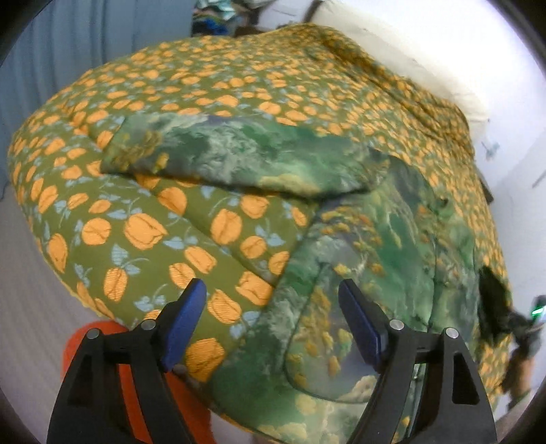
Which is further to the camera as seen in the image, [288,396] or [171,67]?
[171,67]

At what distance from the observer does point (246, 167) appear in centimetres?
28.0

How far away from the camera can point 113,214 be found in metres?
0.20

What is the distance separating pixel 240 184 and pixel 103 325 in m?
0.24

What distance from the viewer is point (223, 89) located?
43.2 centimetres

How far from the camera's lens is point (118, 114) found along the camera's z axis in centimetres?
29.5

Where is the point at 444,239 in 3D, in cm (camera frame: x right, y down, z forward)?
(41.0, 2.5, 37.9)

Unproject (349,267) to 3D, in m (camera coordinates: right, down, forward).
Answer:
(0.103, 0.051, 0.261)

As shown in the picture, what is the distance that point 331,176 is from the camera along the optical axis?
0.31 m

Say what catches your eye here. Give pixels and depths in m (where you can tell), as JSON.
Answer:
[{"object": "blue curtain", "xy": [51, 51]}, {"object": "green landscape-print jacket", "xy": [375, 239], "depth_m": 0.301}, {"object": "cream headboard", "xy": [410, 51]}]

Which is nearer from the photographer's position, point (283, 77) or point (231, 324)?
point (231, 324)

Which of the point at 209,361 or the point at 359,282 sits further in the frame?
the point at 359,282

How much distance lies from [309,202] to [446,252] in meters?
0.36

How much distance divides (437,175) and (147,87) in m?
0.98

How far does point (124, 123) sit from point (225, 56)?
54.8 cm

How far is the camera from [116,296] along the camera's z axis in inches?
5.85

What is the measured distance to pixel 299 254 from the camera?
0.827ft

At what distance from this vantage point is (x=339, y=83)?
0.75 metres
